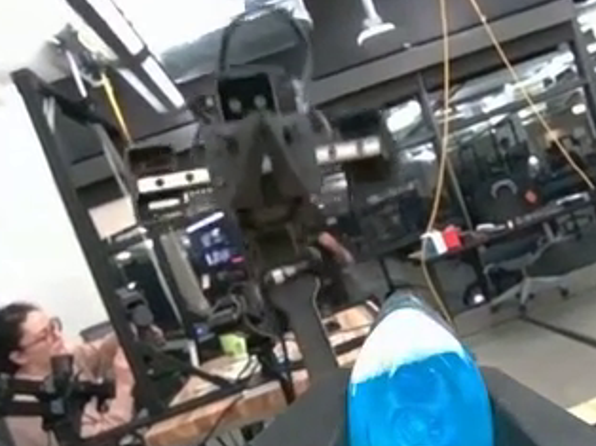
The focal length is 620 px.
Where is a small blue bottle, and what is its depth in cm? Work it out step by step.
Pixel: (418, 407)
Opposite edges: (350, 419), (490, 419)
Apparent size = 490 − 350 = 140 px
Real size ≈ 2.0 cm
Depth = focal length × real size ÷ apparent size = 620 × 2.0 ÷ 140 = 8.9 cm
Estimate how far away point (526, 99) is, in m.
4.702
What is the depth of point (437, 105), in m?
4.633
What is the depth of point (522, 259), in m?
4.847
